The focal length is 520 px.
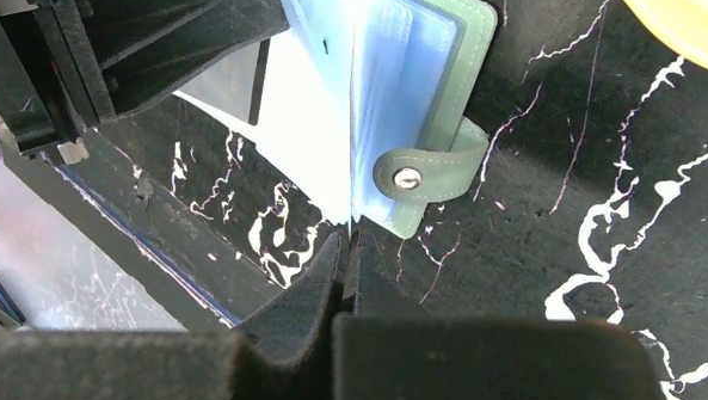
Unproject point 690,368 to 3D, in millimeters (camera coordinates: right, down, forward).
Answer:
(120, 60, 180)

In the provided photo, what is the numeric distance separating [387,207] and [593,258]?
0.273 ft

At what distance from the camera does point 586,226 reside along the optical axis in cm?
17.8

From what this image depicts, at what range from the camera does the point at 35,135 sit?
146 millimetres

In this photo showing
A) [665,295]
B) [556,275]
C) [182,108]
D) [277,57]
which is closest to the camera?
[665,295]

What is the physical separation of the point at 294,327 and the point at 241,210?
0.221 meters

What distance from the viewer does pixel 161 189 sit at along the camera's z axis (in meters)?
0.334

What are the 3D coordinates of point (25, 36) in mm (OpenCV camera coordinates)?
(-85, -43, 135)

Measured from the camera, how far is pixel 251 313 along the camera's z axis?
341 mm

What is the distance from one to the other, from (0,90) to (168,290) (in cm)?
28.1

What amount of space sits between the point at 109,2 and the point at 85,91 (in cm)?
2.7

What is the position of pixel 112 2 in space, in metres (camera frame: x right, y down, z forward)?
(-0.072, -0.059, 0.154)

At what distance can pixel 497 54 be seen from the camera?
0.169 meters

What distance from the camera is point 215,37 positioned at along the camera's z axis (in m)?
0.187

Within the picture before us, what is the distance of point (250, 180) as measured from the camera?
0.277m

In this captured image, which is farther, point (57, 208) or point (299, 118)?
point (57, 208)

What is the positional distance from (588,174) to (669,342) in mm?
69

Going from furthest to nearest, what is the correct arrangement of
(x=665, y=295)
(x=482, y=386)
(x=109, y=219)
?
(x=109, y=219), (x=665, y=295), (x=482, y=386)

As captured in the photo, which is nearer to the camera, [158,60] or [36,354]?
[36,354]

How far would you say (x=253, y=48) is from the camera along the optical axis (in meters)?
0.223

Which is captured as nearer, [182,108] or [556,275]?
[556,275]

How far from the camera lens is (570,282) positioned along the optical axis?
19.3cm

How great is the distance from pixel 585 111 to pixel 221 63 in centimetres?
15.9
